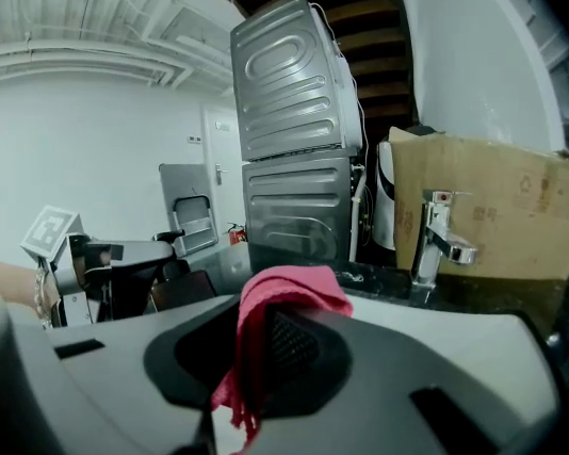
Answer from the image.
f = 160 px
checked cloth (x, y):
Not found
